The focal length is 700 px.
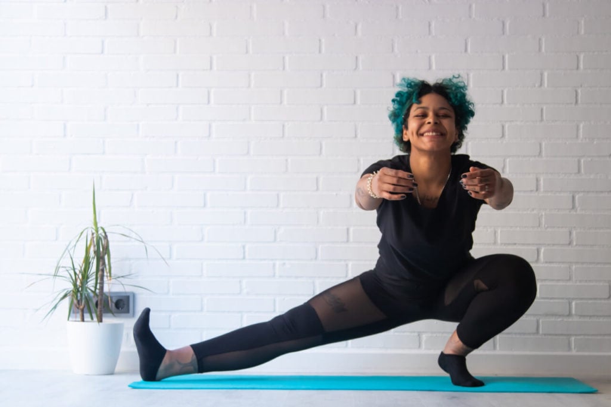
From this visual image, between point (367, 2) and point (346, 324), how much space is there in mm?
1657

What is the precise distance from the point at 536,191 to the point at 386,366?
1.14 m

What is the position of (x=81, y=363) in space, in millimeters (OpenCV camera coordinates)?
(-1049, 747, 3295)

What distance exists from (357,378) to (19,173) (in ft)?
6.54

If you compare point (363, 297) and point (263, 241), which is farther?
point (263, 241)

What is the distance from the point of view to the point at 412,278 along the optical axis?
9.36ft

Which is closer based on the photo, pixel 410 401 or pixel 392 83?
pixel 410 401

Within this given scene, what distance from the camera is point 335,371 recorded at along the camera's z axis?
11.4 ft

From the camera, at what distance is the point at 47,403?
2619mm

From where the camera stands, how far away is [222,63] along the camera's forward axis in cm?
359

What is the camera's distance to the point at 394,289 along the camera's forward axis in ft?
9.50

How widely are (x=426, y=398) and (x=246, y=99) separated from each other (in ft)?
5.69

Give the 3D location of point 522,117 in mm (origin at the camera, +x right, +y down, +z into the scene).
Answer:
(1083, -429, 3504)

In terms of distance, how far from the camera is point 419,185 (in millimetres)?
2891

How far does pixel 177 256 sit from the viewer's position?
3.57m

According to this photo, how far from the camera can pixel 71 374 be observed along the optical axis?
131 inches

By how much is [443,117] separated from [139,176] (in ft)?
5.25

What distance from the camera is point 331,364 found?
3.48 m

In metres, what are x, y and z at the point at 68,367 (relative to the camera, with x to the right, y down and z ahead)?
(-1.19, 0.82, 3.53)

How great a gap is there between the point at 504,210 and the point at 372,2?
123 cm
